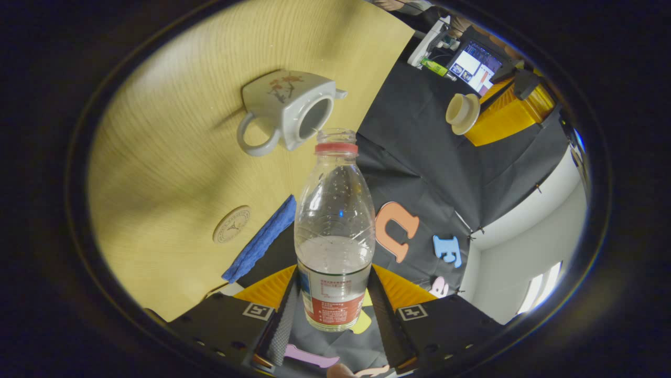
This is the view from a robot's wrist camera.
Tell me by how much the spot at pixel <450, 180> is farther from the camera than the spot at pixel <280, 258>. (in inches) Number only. 7.1
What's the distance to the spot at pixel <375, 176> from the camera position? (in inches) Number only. 31.7
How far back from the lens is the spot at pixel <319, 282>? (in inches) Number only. 4.3
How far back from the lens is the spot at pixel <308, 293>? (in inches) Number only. 4.7
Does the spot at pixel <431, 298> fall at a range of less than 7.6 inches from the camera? Yes.
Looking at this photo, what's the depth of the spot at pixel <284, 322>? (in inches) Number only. 2.9
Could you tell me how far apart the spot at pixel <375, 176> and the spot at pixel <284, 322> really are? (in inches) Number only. 31.6
